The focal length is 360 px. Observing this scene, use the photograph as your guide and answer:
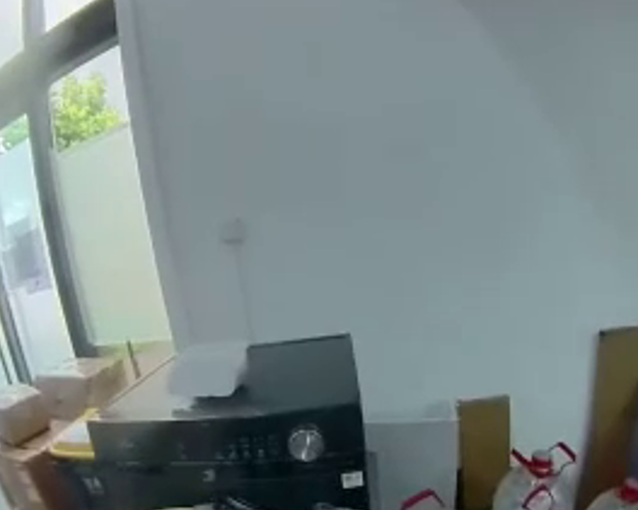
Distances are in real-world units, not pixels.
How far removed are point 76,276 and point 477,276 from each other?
2227 mm

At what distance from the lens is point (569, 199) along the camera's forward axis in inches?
49.13

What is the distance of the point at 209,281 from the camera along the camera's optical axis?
1503 mm

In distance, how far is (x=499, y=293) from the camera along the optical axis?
1308 mm

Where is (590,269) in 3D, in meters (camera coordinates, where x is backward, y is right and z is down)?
(-1.244, 1.020, 0.020)

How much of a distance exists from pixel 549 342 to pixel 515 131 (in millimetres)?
780

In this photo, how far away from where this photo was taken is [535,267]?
1.281 m

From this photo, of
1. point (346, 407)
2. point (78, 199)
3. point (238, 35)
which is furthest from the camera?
point (78, 199)

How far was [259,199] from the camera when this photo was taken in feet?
4.733

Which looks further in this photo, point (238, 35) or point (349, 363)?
point (238, 35)

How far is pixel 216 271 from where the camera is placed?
4.903 feet

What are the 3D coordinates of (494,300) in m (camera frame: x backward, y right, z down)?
(-1.314, 0.655, 0.154)

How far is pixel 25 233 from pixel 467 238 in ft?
8.771

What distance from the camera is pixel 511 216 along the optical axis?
1288mm

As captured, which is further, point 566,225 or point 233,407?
point 566,225

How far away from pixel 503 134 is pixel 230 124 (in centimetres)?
102.7

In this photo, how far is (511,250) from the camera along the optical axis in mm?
1294

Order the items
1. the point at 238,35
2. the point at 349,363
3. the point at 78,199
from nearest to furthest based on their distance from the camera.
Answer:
the point at 349,363
the point at 238,35
the point at 78,199

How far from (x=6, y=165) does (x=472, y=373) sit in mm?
3149

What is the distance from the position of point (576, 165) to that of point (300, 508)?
1.428m

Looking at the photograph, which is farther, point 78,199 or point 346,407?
point 78,199

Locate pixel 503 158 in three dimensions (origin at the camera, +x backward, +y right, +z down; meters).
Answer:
(-1.281, 0.663, -0.358)

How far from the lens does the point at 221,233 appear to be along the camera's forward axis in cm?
147.9
